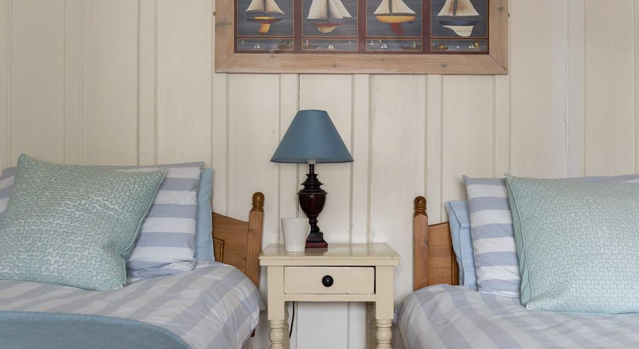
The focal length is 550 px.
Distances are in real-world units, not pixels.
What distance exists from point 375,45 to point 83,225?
1.24 metres

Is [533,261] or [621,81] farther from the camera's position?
[621,81]

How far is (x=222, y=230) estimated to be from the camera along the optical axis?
6.84 feet

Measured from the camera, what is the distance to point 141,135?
84.7 inches

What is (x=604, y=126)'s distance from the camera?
216 cm

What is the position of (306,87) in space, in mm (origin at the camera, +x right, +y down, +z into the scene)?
(-50, -339, 2145)

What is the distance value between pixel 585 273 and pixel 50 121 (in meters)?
1.96

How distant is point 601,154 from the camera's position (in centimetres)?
215

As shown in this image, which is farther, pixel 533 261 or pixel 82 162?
pixel 82 162

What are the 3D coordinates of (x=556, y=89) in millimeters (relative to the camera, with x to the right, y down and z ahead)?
(933, -332, 2159)

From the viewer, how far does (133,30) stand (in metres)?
2.15

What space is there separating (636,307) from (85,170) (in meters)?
1.62

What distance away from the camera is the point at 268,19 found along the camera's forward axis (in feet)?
6.98

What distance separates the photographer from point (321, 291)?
5.83 feet

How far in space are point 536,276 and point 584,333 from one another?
13.1 inches

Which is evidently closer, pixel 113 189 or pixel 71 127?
pixel 113 189

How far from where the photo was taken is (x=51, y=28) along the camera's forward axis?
2.16 metres

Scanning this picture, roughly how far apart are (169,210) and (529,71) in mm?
1464

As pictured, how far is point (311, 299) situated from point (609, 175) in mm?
1284

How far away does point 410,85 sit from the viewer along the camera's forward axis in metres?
2.15

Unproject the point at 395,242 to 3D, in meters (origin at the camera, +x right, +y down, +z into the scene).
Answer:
(0.29, 0.26, 2.13)
